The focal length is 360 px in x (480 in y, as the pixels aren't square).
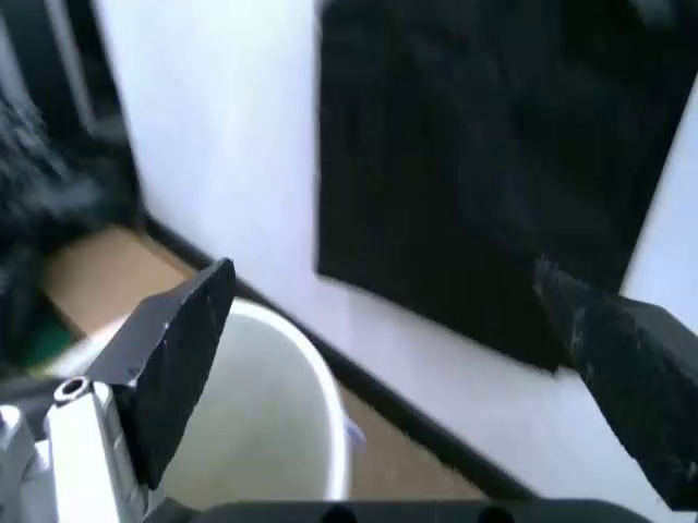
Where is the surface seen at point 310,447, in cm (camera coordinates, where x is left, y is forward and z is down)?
(3.3, 33.3, 12.8)

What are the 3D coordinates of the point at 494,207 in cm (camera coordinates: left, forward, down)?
(-14.4, 34.2, -4.3)

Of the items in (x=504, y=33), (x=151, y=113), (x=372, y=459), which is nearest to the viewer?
(x=504, y=33)

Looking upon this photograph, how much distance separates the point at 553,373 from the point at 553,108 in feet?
0.701

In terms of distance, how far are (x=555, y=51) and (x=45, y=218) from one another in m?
0.887

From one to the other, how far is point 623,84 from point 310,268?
1.441 ft

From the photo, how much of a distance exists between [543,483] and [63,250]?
944 millimetres

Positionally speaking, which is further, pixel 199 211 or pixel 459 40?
pixel 199 211

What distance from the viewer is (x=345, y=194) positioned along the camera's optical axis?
0.425m

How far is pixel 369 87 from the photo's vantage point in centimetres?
36.4

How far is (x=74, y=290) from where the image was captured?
676mm

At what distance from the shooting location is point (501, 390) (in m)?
0.448

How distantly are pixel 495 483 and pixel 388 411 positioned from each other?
0.175 metres

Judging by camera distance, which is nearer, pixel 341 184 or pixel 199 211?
pixel 341 184

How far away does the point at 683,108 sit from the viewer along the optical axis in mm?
245

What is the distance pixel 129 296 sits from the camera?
0.678 meters

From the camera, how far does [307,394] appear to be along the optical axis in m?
0.330

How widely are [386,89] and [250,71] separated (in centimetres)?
25.6

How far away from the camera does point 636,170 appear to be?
0.274 meters

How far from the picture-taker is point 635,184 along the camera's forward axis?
10.96 inches

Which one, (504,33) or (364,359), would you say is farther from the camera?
(364,359)

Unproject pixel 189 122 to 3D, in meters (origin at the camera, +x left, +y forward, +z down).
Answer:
(0.290, 0.652, -0.201)

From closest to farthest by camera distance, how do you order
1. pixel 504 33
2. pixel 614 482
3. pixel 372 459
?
pixel 504 33 → pixel 614 482 → pixel 372 459
